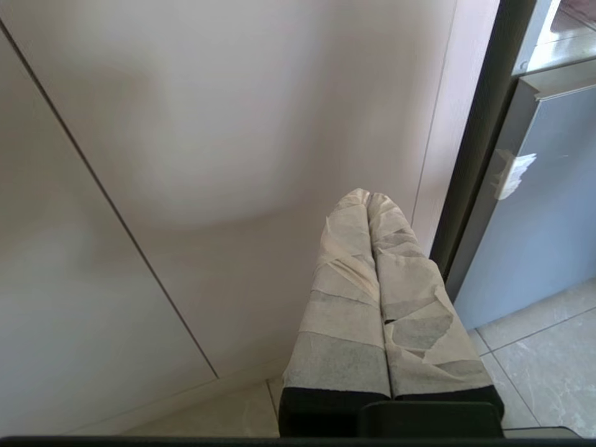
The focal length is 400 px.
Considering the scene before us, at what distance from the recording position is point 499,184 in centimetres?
63.4

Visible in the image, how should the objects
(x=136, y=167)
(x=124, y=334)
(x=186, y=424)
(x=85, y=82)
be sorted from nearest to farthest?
(x=85, y=82), (x=136, y=167), (x=124, y=334), (x=186, y=424)

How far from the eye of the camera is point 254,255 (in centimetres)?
66.4

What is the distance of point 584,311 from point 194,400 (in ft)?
3.655

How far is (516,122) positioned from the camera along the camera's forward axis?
1.843ft

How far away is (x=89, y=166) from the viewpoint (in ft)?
1.501

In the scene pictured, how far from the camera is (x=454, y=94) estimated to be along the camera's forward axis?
22.25 inches

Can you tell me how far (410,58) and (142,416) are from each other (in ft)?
3.029

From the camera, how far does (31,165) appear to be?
1.420ft

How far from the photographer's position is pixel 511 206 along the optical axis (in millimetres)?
677

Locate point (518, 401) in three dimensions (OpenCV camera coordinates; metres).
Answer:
(0.565, 0.457, 1.002)

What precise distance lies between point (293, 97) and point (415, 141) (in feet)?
0.721

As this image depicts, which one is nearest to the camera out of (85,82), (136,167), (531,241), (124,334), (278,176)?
(85,82)

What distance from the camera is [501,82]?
56.4 centimetres

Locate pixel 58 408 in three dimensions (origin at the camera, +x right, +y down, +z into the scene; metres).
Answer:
(-0.446, 0.346, 0.797)

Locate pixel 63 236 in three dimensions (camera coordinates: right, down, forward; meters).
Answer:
(-0.278, 0.016, 0.509)

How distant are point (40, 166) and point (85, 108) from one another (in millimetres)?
82

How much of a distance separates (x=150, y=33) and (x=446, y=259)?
70.3 cm

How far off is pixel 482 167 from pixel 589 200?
0.964ft

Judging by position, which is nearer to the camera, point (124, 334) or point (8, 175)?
point (8, 175)

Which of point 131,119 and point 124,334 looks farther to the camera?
point 124,334

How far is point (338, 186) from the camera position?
2.019ft

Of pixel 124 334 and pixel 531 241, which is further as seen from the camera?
pixel 531 241
